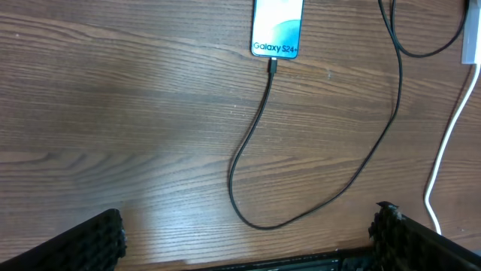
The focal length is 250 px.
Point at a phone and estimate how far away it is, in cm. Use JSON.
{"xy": [278, 13], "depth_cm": 35.1}
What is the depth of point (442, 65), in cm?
47.9
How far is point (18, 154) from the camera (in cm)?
30.4
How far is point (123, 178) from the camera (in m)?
0.35
